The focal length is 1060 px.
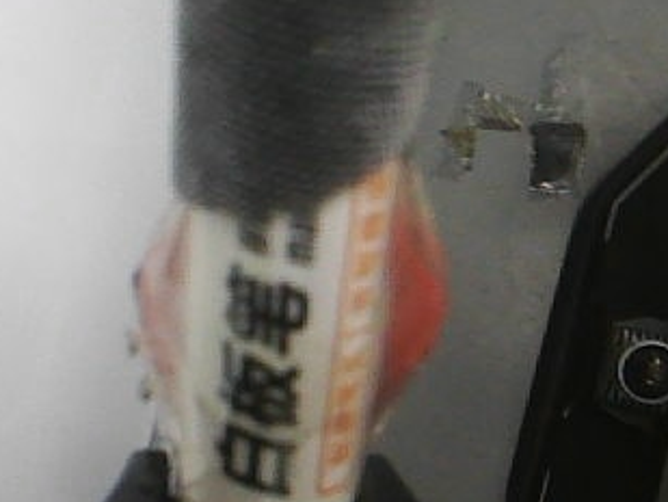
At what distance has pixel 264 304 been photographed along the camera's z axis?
8.3 centimetres

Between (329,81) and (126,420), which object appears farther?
(126,420)

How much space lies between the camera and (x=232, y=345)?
0.085m

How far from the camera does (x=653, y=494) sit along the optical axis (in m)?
0.858

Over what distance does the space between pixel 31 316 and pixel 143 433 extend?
7.1 centimetres

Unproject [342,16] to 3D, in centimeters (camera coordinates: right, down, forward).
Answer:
(0.1, -1.6, 7.3)

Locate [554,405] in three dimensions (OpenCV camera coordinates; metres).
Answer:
(0.195, 0.138, 0.954)

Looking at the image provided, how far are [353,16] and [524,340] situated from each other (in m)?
0.998

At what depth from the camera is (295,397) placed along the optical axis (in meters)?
0.086

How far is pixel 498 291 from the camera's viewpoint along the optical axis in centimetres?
105.5

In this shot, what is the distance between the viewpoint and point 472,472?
1040mm

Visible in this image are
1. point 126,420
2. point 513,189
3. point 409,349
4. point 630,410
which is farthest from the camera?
point 513,189

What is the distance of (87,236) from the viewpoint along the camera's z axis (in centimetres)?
34.0

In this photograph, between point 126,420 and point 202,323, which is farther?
point 126,420

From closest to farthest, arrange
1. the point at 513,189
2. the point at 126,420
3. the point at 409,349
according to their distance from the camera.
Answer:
the point at 409,349 → the point at 126,420 → the point at 513,189

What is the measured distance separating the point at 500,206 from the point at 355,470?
38.68 inches

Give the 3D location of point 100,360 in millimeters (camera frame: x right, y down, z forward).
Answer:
(-79, 37, 353)

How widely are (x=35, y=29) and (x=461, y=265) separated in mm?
784

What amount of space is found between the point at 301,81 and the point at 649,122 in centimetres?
103.4

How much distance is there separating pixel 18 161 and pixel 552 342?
0.758 meters

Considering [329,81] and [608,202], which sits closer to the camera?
[329,81]

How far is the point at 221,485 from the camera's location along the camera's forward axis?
0.303 feet

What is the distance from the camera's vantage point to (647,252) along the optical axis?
0.920 m
